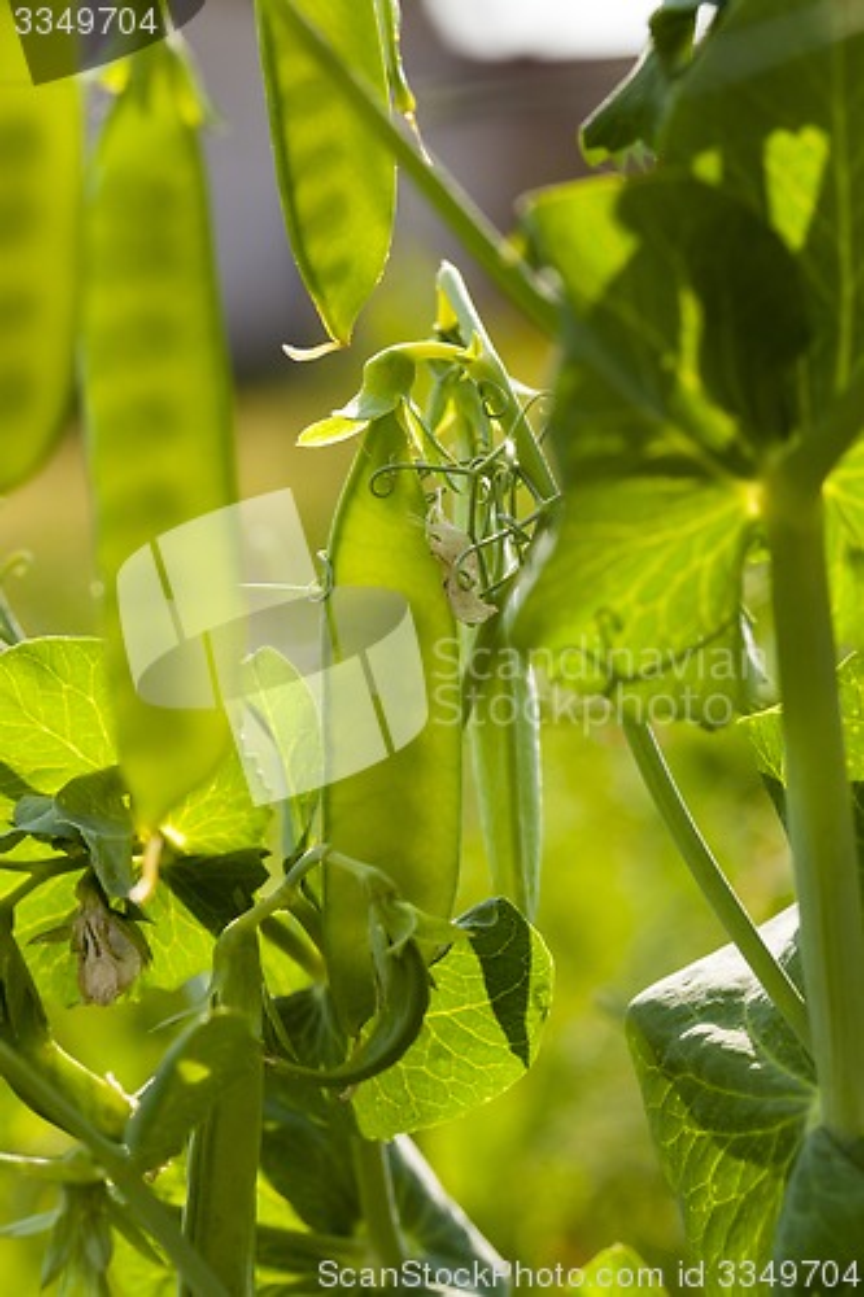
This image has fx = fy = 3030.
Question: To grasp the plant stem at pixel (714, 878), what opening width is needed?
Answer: Best guess: 0.003m.

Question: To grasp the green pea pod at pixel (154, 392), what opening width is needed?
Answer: Best guess: 0.013m.

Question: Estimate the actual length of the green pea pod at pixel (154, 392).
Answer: I'd guess 0.076m.

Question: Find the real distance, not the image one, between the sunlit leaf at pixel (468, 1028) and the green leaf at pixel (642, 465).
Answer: Estimated: 0.111m.

